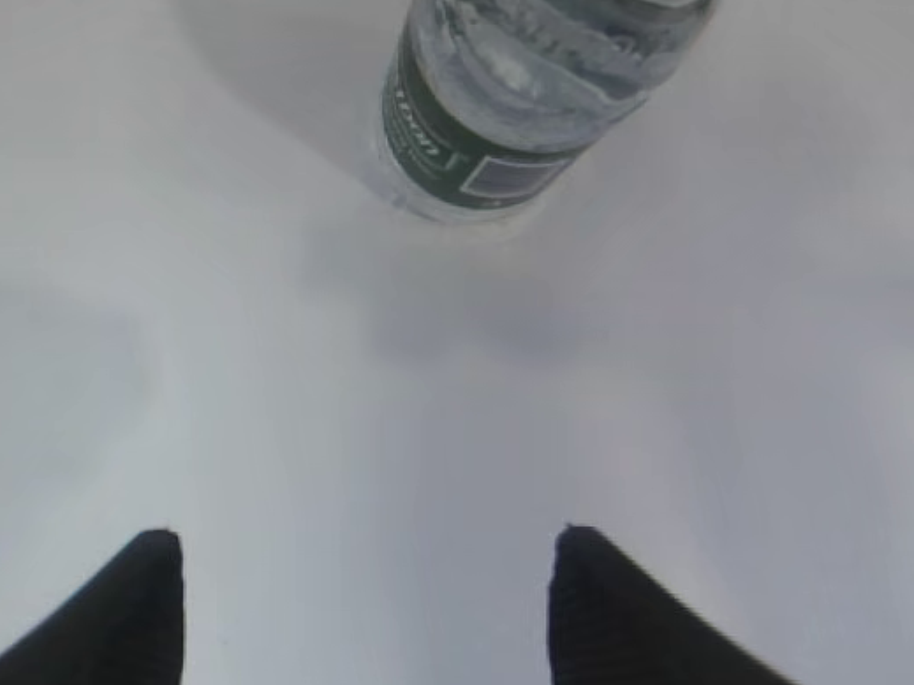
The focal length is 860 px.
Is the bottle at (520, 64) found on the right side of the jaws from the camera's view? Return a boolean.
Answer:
true
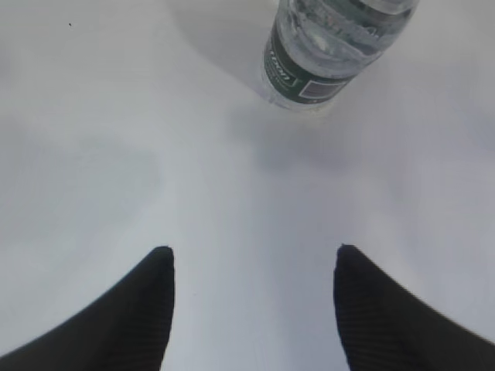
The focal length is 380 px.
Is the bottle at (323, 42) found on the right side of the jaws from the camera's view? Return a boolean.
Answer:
true
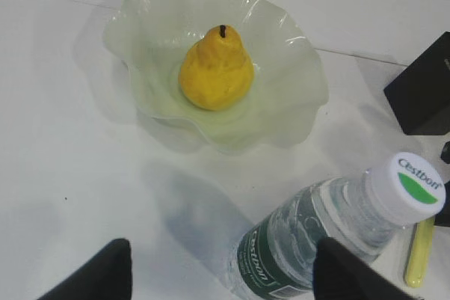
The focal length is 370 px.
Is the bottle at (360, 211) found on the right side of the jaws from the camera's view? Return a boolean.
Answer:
true
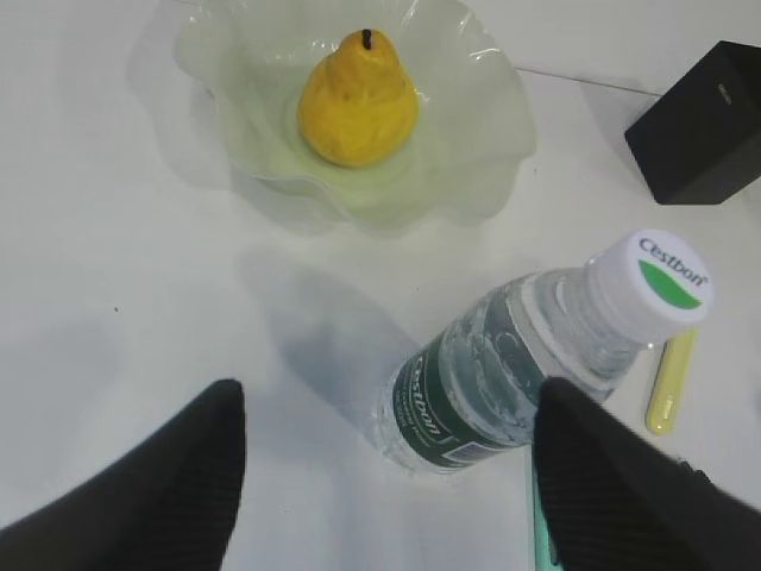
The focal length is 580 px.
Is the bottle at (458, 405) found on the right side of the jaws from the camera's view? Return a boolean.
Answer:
true
